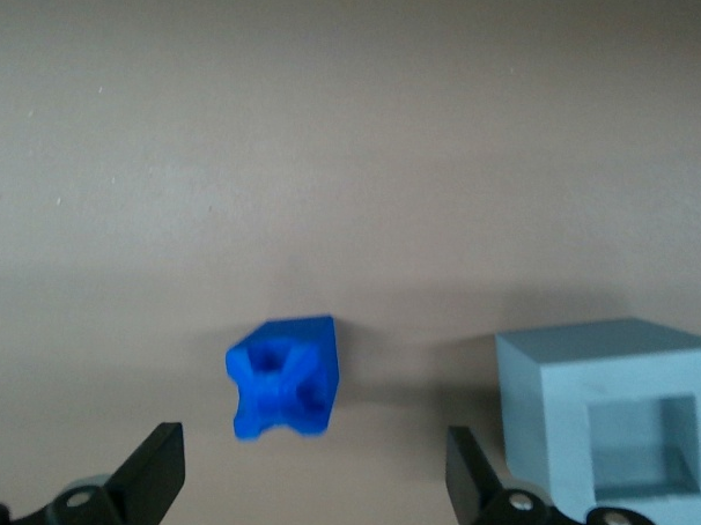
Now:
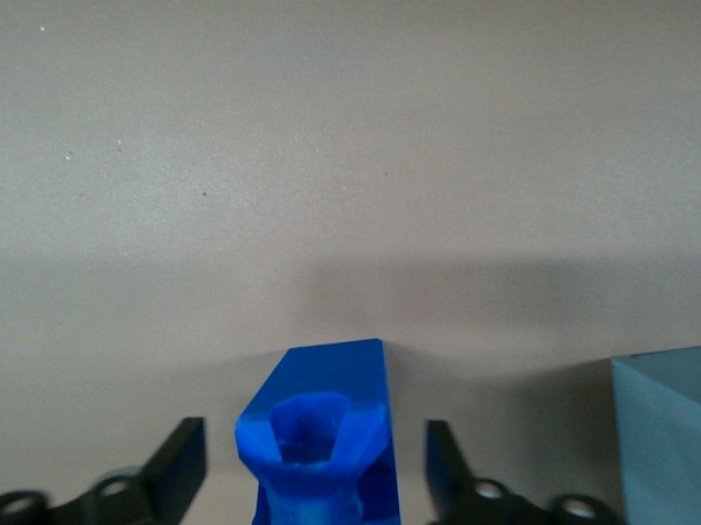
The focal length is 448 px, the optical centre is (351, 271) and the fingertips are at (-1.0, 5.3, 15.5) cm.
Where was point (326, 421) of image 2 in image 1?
[283, 355]
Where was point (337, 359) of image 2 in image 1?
[298, 325]
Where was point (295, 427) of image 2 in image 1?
[263, 358]
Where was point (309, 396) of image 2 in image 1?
[273, 340]
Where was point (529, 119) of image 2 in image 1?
[438, 163]
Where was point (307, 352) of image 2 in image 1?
[278, 322]
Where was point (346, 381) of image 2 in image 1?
[299, 334]
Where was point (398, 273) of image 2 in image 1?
[349, 269]
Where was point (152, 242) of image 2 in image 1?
[170, 242]
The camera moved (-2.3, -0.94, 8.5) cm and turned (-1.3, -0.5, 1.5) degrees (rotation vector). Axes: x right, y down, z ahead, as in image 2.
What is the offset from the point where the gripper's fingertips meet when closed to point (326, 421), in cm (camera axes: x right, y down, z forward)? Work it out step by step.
In image 1: (283, 355)
Lens distortion: small
Corrected for the turn = (283, 355) rotated by (1.3, 0.5, -1.5) degrees = (289, 346)
Disparity in y = 346 − 421 = -75 px
Pixels from centre = 346 − 271 = 75 px
Depth = (focal length × move down − pixels from centre × move ahead) ÷ disparity = (448 × (-0.94) − 75 × 8.5) ÷ (-75) = (-421.12 − 637.5) ÷ (-75) = -1058.62 ÷ (-75) = 14.1 cm
Right of the camera = (x − centre x) × depth ÷ focal length = (326 − 351) × 14.1 ÷ 448 = -0.8 cm
Down from the camera = (y − centre y) × depth ÷ focal length = (421 − 271) × 14.1 ÷ 448 = 4.7 cm
From the fingertips = (right, down, depth) − fingertips = (-0.8, 4.7, 14.1) − (-1.0, 5.3, 15.5) = (0.2, -0.6, -1.4) cm
Would closing now pinch that exact spot? yes
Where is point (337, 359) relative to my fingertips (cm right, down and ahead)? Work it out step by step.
In image 1: (298, 325)
Lens distortion: small
Corrected for the turn = (298, 325) rotated by (1.3, 0.5, -1.5) degrees = (303, 316)
Disparity in y = 316 − 359 = -43 px
Pixels from centre = 316 − 271 = 45 px
Depth = (focal length × move down − pixels from centre × move ahead) ÷ disparity = (448 × (-0.94) − 45 × 8.5) ÷ (-43) = (-421.12 − 382.5) ÷ (-43) = -803.62 ÷ (-43) = 18.7 cm
Right of the camera = (x − centre x) × depth ÷ focal length = (337 − 351) × 18.7 ÷ 448 = -0.6 cm
Down from the camera = (y − centre y) × depth ÷ focal length = (359 − 271) × 18.7 ÷ 448 = 3.7 cm
From the fingertips = (right, down, depth) − fingertips = (-0.6, 3.7, 18.7) − (-1.0, 5.3, 15.5) = (0.4, -1.6, 3.2) cm
Would closing now pinch that exact spot? no
